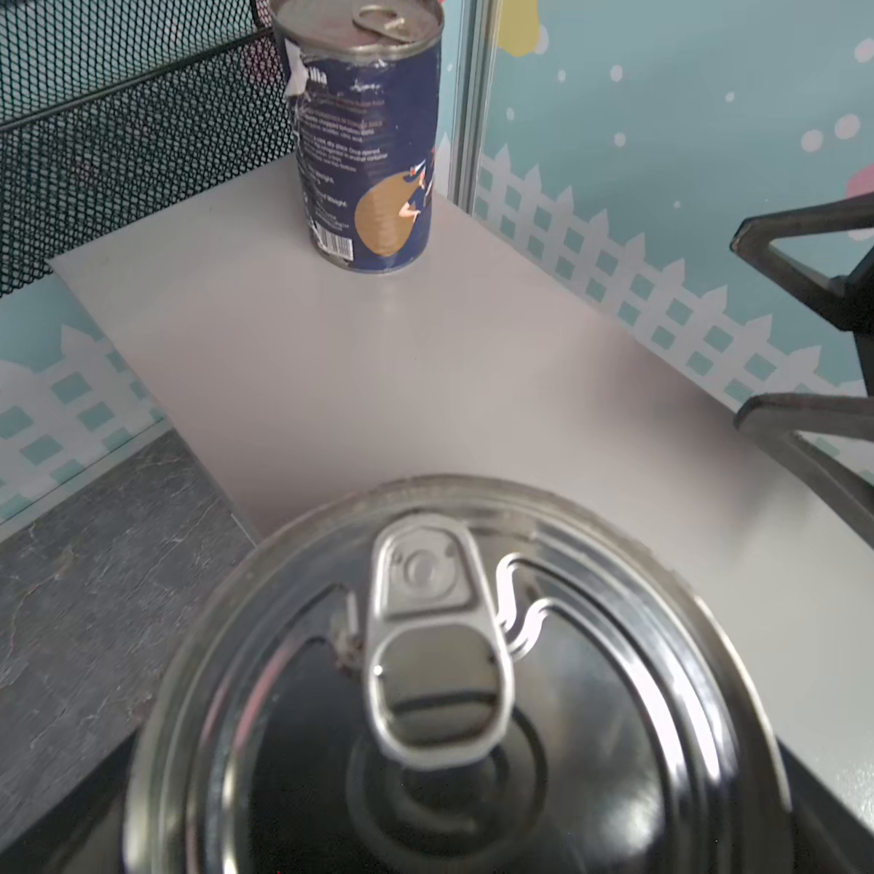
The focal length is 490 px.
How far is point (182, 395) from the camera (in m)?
0.229
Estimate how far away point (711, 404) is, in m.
0.253
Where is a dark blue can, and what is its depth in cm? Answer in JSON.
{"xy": [358, 49], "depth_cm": 19.2}
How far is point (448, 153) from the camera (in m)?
0.745
